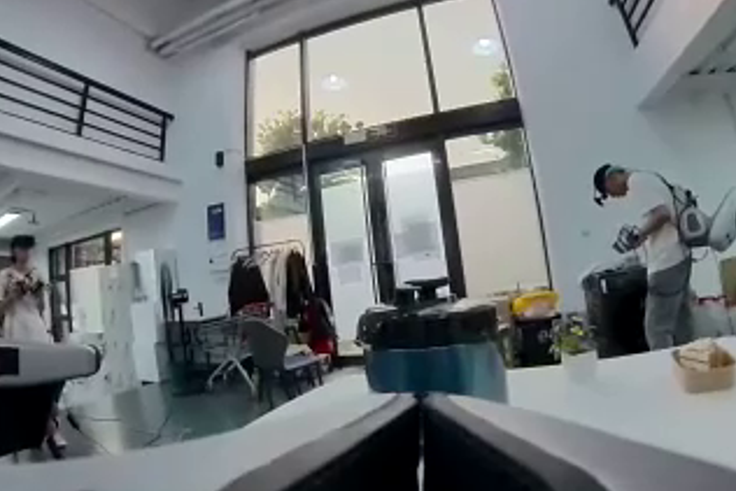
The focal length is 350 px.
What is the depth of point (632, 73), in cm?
296.5
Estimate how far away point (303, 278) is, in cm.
362.8
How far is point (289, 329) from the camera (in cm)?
337.5
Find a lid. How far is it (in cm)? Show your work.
Position in the image: (432, 324)
Edge pixels: (359, 329), (496, 320)
Size in the image = sqrt((496 - 359)^2 + (329 - 320)^2) = 137 px
Real size ≈ 21.8 cm
Distance from the camera = focal length * real size / size in the image = 350 * 21.8 / 137 = 55.7 cm
